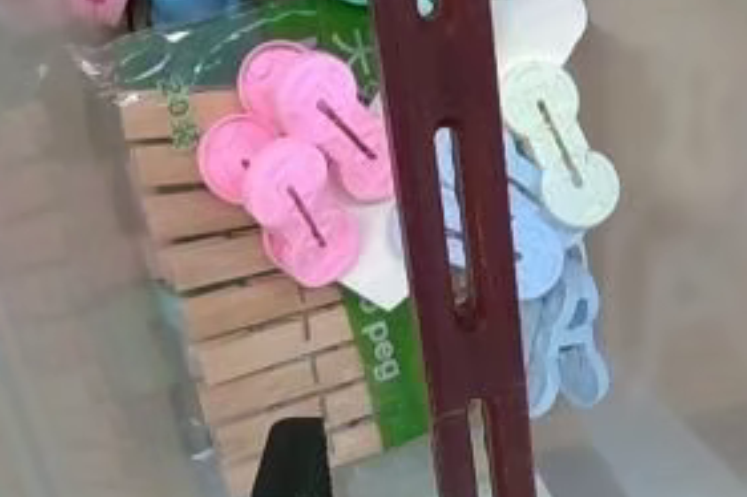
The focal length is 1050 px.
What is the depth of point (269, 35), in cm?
30.1
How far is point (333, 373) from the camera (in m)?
0.337
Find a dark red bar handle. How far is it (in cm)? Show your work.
Position in the image: (437, 59)
Edge pixels: (397, 189), (503, 176)
Size in the image = √((503 - 397)² + (189 - 176)²) = 107 px
Real size ≈ 1.8 cm
Depth = focal length · real size / size in the image = 1050 · 1.8 / 107 = 17.7 cm
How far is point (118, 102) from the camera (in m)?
0.300
